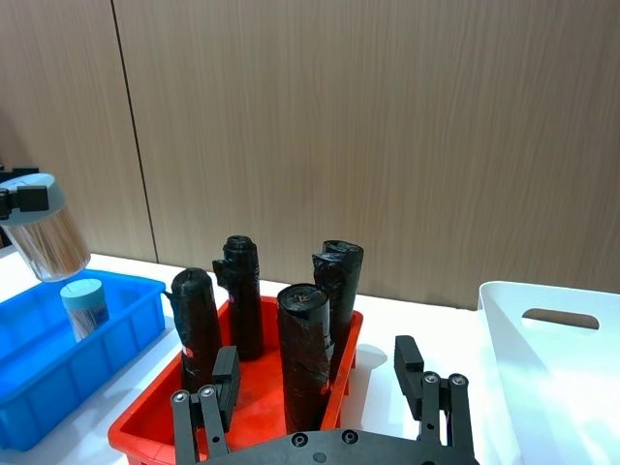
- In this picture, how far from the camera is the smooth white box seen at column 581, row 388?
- Its depth is about 43.6 centimeters.
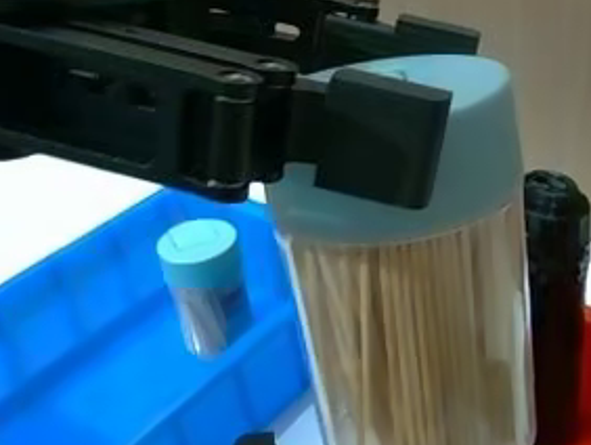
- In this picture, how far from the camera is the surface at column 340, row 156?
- Its depth is about 12.9 centimeters.
